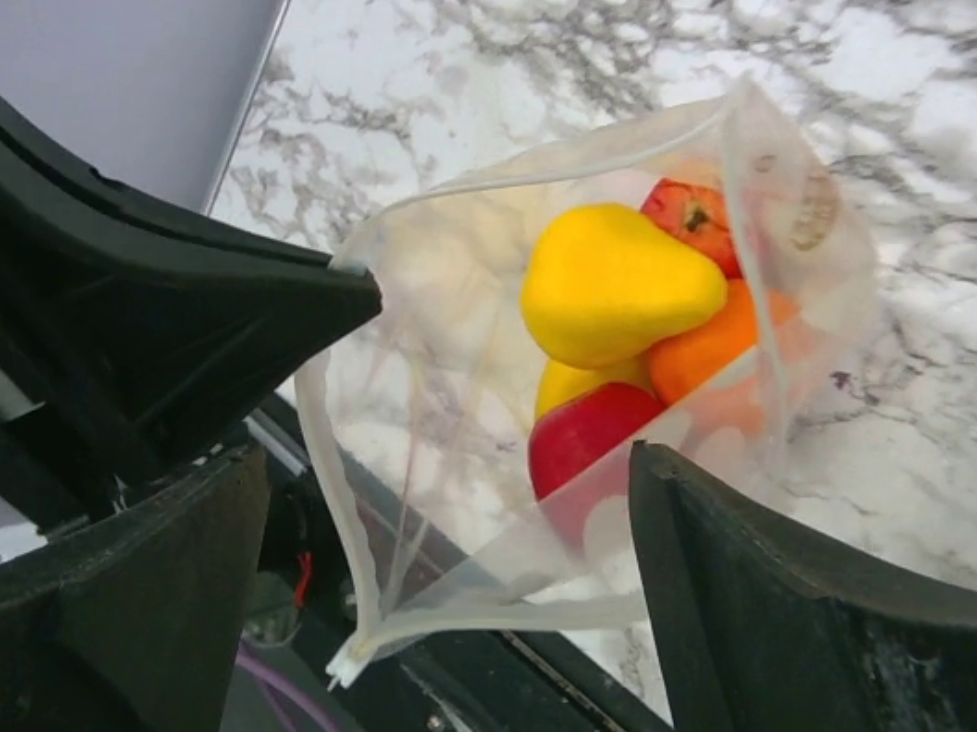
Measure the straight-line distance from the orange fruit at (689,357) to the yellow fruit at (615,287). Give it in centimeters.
5
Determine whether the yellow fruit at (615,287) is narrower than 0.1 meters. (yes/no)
yes
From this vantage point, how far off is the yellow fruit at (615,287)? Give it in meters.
0.31
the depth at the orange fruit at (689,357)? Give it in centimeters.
32
